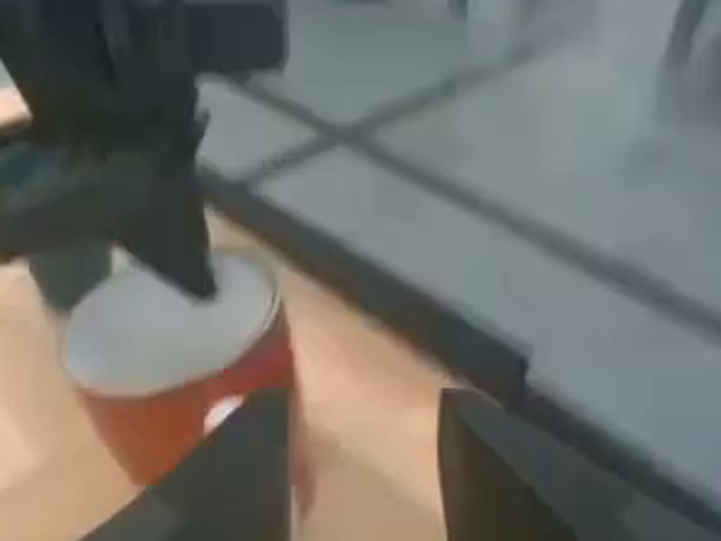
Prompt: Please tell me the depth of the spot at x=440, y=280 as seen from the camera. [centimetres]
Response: 209.0 cm

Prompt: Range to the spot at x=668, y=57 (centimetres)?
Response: 318.8 cm

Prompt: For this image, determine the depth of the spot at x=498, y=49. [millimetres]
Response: 3262 mm

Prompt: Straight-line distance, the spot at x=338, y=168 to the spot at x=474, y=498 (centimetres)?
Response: 245.2 cm

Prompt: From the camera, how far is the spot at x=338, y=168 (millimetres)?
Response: 2522 mm

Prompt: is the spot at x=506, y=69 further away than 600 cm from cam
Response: no

